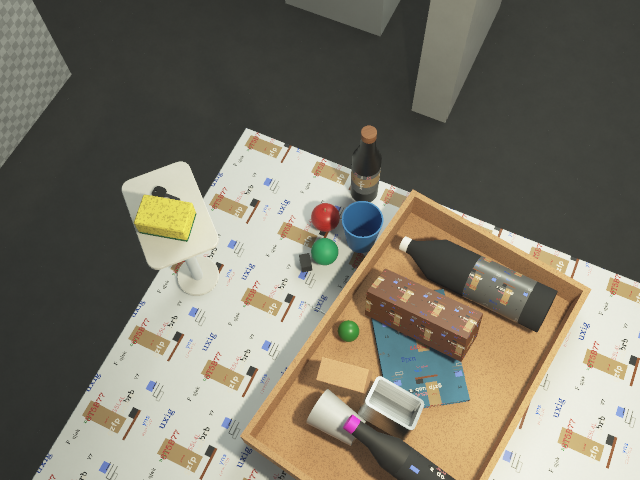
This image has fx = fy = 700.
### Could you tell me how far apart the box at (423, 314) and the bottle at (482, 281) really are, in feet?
0.4 ft

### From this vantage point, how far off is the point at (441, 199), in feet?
8.4 ft

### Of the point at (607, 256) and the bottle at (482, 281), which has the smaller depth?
The bottle at (482, 281)

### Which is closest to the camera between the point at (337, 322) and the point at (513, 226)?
The point at (337, 322)

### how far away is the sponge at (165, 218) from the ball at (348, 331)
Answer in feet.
1.4 ft

